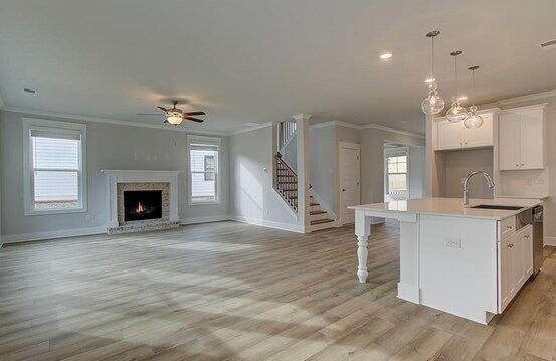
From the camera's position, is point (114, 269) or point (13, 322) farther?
point (114, 269)

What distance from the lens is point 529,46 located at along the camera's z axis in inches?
133

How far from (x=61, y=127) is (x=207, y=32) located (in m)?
5.26

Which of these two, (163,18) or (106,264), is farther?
(106,264)

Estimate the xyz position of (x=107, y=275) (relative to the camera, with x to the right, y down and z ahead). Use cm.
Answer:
(-223, 123, 381)

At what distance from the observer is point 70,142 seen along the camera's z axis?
6.54 m

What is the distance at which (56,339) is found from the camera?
2251 mm

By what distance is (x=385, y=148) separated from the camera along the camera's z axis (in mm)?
10729

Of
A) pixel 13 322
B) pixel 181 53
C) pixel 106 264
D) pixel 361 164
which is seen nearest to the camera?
pixel 13 322

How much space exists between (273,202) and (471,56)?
5.08 m

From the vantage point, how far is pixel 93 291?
324 cm

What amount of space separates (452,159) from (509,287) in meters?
4.26

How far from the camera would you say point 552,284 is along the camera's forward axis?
3392 mm

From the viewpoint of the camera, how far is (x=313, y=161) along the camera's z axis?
27.1 feet

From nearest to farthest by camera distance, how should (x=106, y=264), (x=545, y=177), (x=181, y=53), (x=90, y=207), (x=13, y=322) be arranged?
1. (x=13, y=322)
2. (x=181, y=53)
3. (x=106, y=264)
4. (x=545, y=177)
5. (x=90, y=207)

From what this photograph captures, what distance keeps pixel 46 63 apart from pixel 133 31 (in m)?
1.69

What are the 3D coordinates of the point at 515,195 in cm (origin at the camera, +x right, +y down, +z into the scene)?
(431, 28, 546)

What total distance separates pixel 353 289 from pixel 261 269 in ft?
4.18

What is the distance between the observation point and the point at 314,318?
258cm

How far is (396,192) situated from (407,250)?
26.1ft

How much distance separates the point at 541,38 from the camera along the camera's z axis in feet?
10.5

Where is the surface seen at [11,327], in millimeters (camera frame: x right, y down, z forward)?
(-2238, 1232, 2440)

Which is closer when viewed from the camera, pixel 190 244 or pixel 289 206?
pixel 190 244
